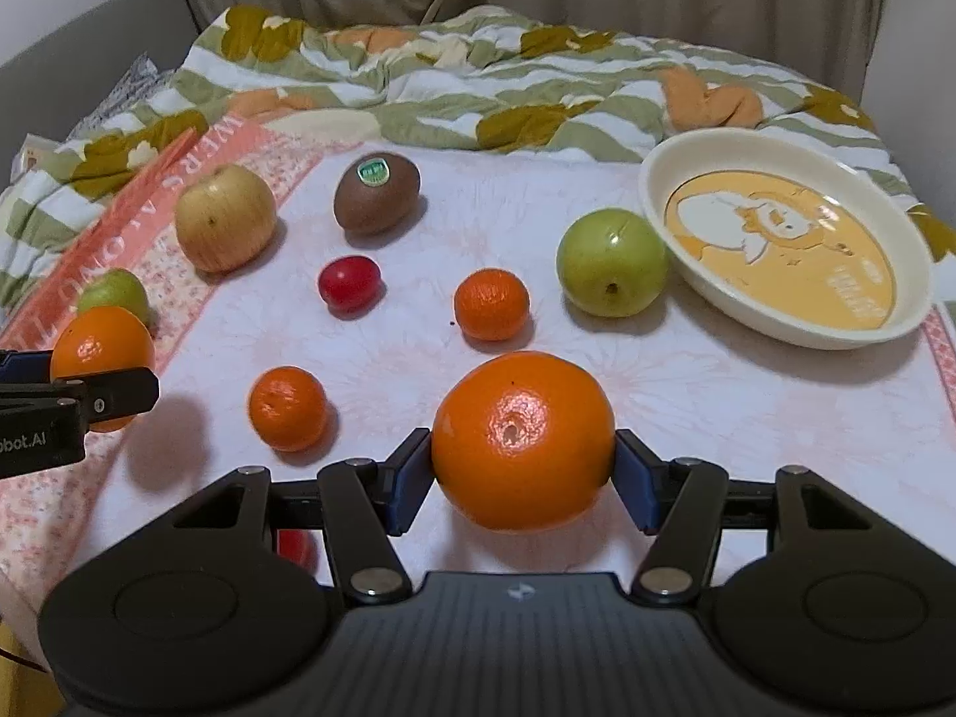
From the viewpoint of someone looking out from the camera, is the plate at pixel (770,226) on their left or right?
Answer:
Right
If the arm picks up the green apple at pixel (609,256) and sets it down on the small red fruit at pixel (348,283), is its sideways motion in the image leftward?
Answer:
Yes
